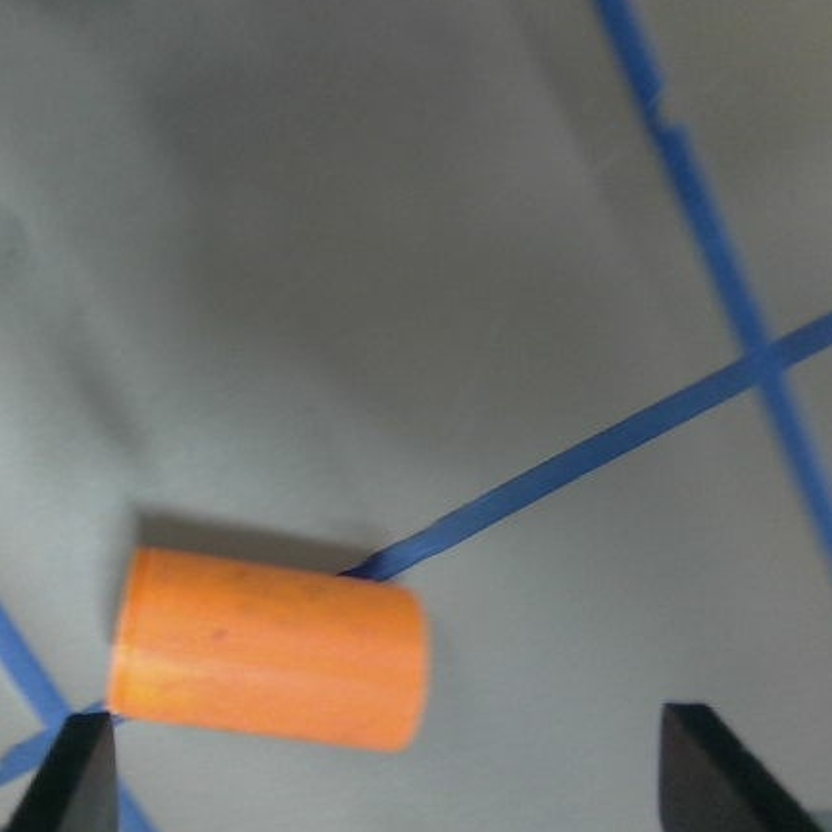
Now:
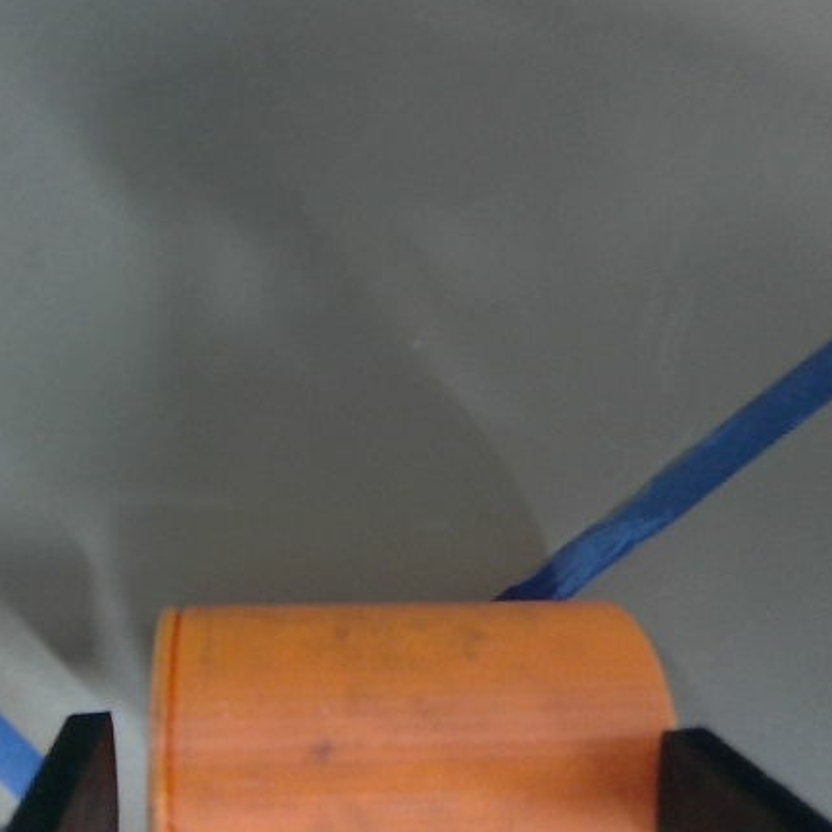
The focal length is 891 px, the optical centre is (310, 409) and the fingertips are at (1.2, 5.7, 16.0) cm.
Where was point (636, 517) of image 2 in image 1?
[436, 537]
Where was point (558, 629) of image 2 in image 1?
[367, 592]
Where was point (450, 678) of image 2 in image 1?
[300, 608]
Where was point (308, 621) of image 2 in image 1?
[223, 564]
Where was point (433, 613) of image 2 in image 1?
[296, 573]
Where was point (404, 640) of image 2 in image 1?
[276, 584]
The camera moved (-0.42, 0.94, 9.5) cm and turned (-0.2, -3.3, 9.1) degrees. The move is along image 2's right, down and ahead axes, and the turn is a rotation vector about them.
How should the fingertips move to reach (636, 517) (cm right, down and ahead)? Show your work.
Same point in image 1: (436, 537)
Lens distortion: small
With the camera's turn undone = (436, 537) rotated by (0.2, 3.3, -9.1) degrees = (507, 509)
Parallax in x = 507 - 636 = -129 px
Pixels from centre = 507 - 310 = 197 px
Depth = (focal length · move right - pixels from centre · move ahead) / parallax = (891 · (-0.42) - 197 · 9.5) / (-129) = (-374.22 - 1871.5) / (-129) = -2245.72 / (-129) = 17.4 cm
Right of the camera = (x - centre x) · depth / focal length = (636 - 310) · 17.4 / 891 = 6.4 cm
Down from the camera = (y - centre y) · depth / focal length = (517 - 409) · 17.4 / 891 = 2.1 cm
From the fingertips = (right, down, depth) - fingertips = (6.4, 2.1, 17.4) - (1.2, 5.7, 16.0) = (5.2, -3.6, 1.4) cm
Between the fingers? no
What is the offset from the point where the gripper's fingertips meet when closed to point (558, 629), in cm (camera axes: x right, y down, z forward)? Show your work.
Same point in image 1: (367, 592)
Lens distortion: small
With the camera's turn undone = (367, 592) rotated by (0.2, 3.3, -9.1) degrees = (447, 574)
Parallax in x = 447 - 558 = -111 px
Pixels from centre = 447 - 310 = 137 px
Depth = (focal length · move right - pixels from centre · move ahead) / parallax = (891 · (-0.42) - 137 · 9.5) / (-111) = (-374.22 - 1301.5) / (-111) = -1675.72 / (-111) = 15.1 cm
Right of the camera = (x - centre x) · depth / focal length = (558 - 310) · 15.1 / 891 = 4.2 cm
Down from the camera = (y - centre y) · depth / focal length = (629 - 409) · 15.1 / 891 = 3.7 cm
From the fingertips = (right, down, depth) - fingertips = (4.2, 3.7, 15.1) - (1.2, 5.7, 16.0) = (3.0, -2.0, -0.9) cm
Between the fingers? no
